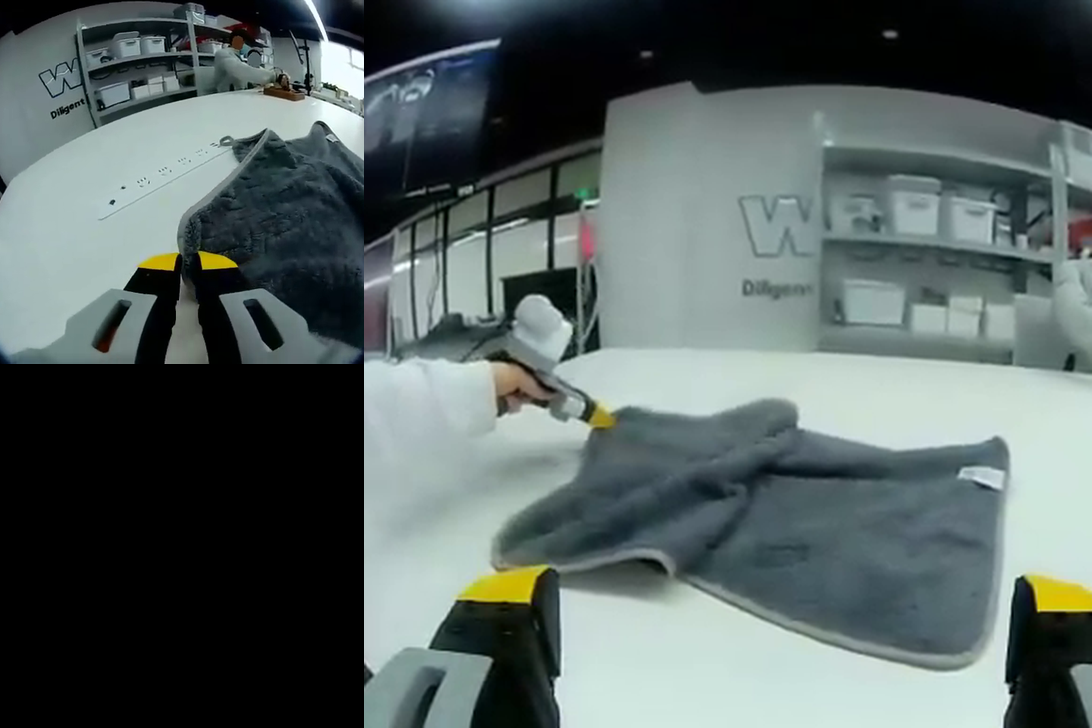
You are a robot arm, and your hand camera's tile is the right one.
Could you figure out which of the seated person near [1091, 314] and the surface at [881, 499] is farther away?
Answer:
the seated person near [1091, 314]
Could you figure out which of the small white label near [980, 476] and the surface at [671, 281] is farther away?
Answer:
the surface at [671, 281]
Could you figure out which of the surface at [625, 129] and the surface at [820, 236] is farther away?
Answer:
the surface at [625, 129]
